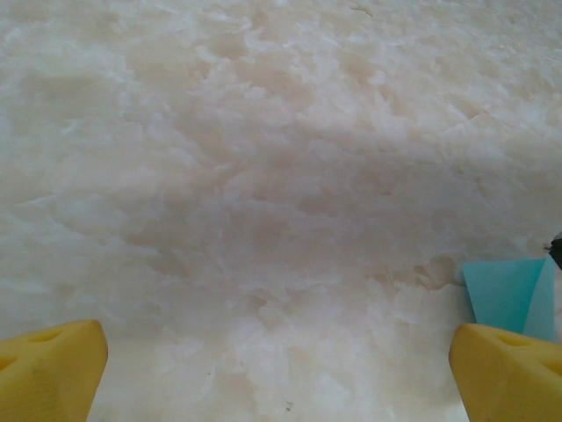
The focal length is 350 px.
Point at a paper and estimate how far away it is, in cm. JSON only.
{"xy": [505, 295], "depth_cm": 26.8}
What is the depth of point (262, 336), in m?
0.227
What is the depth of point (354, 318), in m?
0.245
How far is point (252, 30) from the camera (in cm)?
34.5
